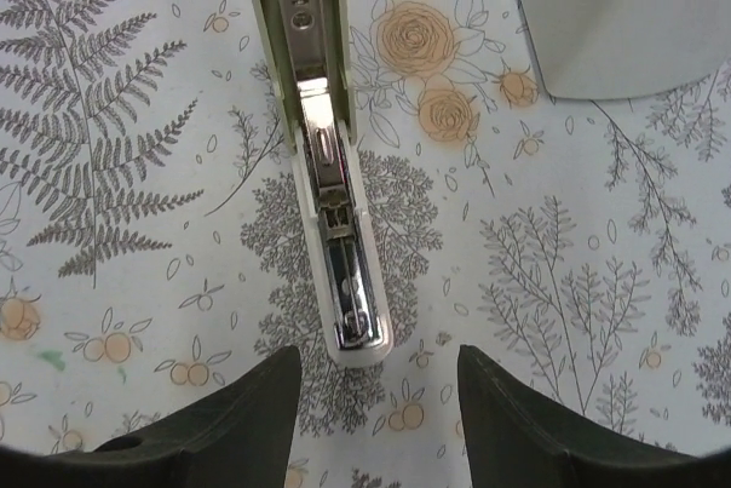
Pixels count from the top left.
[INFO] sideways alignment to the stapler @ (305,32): left by 2.4 centimeters
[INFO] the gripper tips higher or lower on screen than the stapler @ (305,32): lower
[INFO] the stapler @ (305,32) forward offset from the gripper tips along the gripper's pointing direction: 8.1 centimeters
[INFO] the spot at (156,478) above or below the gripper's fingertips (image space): below
